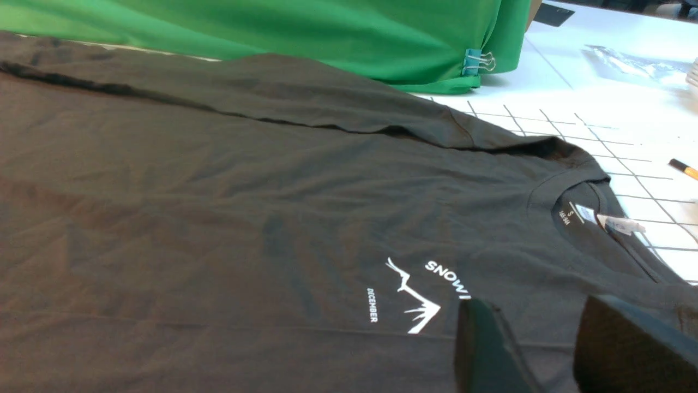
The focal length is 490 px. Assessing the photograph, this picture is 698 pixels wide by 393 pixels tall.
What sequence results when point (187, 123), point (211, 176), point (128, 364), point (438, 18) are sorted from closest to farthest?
1. point (128, 364)
2. point (211, 176)
3. point (187, 123)
4. point (438, 18)

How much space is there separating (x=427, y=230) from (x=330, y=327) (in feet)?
0.421

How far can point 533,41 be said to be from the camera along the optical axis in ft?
2.877

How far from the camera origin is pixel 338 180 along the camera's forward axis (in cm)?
43.2

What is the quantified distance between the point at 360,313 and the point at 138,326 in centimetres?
12.9

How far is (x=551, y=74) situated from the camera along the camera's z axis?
0.743 m

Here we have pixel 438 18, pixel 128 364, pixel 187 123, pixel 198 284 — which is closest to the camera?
pixel 128 364

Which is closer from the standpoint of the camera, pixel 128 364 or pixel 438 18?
pixel 128 364

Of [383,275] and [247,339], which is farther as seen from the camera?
[383,275]

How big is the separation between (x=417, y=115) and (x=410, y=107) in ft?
0.039

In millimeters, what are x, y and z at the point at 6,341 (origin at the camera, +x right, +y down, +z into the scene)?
(-187, 72, 263)

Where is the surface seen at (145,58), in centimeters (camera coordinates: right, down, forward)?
(-25.0, -17.3, 58.3)

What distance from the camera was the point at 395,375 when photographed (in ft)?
0.912

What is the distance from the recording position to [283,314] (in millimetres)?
303

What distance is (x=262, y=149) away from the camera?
45.7 cm

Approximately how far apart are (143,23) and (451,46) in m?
0.369

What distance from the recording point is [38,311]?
28.1cm

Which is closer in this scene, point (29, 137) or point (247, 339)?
point (247, 339)

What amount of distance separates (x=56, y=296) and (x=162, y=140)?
19.1 cm

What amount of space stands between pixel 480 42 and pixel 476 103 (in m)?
0.075

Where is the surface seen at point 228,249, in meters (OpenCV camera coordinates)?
(-0.091, 0.031, 0.343)

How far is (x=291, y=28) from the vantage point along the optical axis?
0.595 meters

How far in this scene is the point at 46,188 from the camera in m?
0.367
